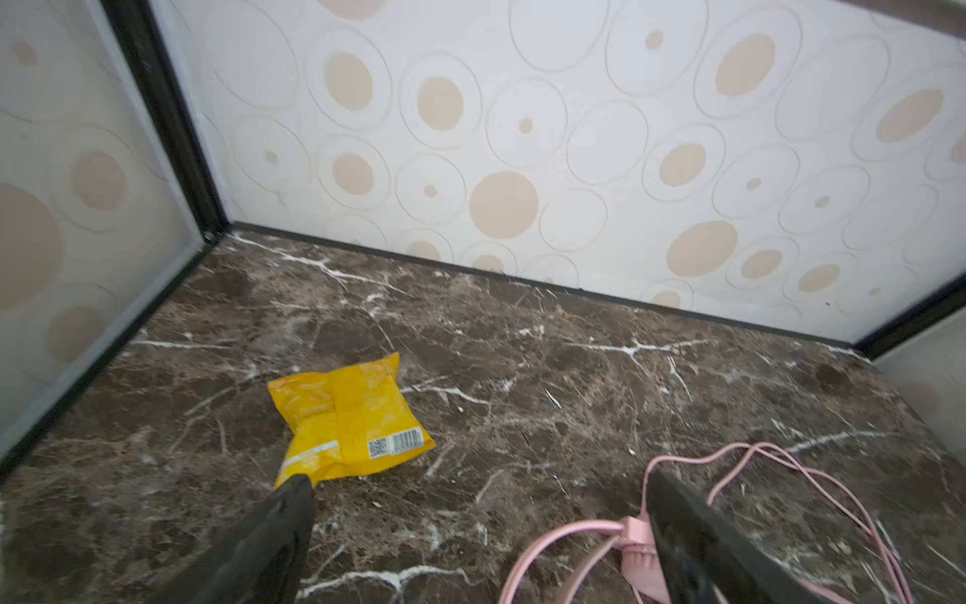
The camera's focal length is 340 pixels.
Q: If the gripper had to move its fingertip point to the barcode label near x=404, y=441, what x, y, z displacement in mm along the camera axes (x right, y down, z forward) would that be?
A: (-66, 66, 208)
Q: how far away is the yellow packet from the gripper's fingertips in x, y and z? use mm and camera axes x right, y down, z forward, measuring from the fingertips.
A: (-115, 41, 204)
